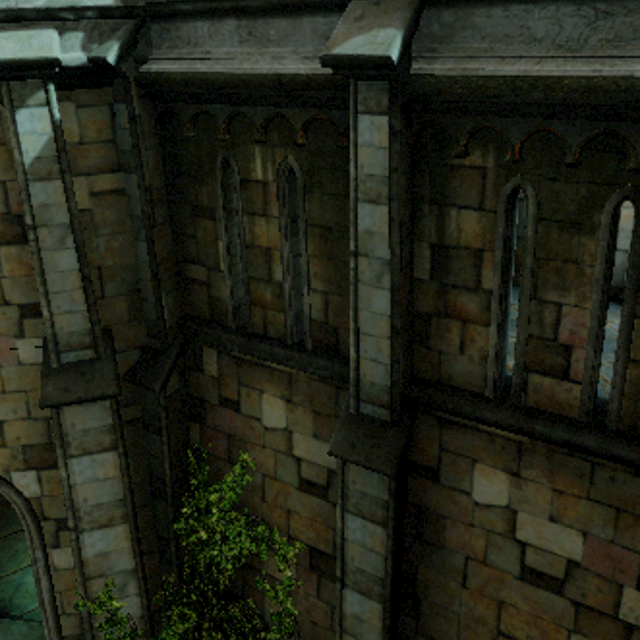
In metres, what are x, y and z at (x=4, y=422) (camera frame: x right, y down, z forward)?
(-4.58, 1.43, 9.23)

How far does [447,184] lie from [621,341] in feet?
7.48

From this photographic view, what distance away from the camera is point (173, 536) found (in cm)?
1015

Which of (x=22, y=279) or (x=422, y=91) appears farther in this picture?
(x=22, y=279)

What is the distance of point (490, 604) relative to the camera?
8048 mm

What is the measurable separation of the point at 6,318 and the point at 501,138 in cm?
691

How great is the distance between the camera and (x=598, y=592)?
723 cm

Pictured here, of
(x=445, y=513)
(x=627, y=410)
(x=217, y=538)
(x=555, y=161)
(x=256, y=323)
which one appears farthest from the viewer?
(x=217, y=538)

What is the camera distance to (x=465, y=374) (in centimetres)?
719

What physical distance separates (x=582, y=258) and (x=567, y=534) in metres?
3.19

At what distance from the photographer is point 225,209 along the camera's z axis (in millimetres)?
8036

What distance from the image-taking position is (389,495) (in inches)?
298

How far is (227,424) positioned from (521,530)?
4.31 m

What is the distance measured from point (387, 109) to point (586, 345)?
3.08m

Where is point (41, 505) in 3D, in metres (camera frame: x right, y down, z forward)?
(-4.22, 2.74, 9.80)

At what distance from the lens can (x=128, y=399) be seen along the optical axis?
945 cm

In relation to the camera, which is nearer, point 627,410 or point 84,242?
point 627,410

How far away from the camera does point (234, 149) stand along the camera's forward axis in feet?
24.8

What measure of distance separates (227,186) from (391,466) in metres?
3.99

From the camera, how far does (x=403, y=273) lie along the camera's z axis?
6716 millimetres

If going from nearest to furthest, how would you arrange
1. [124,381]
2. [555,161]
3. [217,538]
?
1. [555,161]
2. [124,381]
3. [217,538]

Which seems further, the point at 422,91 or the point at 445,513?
the point at 445,513

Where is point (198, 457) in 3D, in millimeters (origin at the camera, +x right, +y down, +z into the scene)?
(-1927, 2093, 10097)
